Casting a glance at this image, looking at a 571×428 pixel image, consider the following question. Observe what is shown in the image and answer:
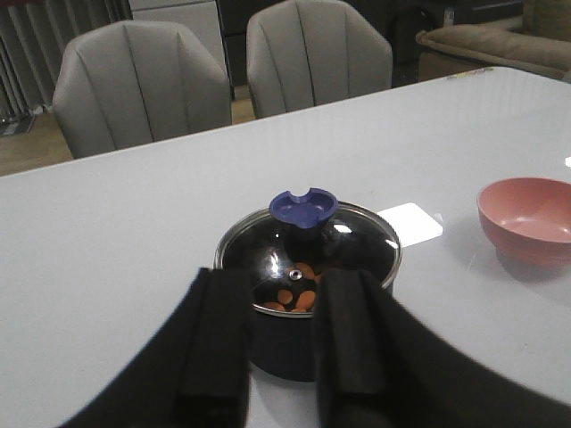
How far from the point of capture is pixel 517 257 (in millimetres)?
458

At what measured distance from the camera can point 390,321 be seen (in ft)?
0.28

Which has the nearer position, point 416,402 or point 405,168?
point 416,402

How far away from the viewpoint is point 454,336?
41.3 cm

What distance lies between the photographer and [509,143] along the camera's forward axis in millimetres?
755

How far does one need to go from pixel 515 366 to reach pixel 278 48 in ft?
3.84

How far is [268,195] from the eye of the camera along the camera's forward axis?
2.225ft

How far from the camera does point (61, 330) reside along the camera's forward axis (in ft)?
1.54

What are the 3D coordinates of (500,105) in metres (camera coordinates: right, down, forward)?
(0.437, -0.181, 0.901)

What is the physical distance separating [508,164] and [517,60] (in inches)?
39.00

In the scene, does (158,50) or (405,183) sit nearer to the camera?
(405,183)

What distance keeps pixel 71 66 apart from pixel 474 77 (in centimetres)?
104.5

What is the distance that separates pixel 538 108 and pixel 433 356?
95.1 cm

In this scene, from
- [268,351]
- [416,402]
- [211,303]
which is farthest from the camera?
[268,351]

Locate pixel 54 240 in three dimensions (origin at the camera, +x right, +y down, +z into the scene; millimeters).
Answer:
(-327, 65, 623)

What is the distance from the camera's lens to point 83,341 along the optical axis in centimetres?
45.3

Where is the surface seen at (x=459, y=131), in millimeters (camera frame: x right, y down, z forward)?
(321, -116, 813)

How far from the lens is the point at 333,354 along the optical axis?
0.09 m

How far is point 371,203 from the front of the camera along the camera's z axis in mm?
629

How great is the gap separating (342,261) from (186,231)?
30.4 cm

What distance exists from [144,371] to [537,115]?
3.078 feet

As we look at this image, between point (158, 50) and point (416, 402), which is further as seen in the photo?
point (158, 50)

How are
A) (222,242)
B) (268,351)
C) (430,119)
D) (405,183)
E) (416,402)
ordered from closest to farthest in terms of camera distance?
(416,402), (268,351), (222,242), (405,183), (430,119)
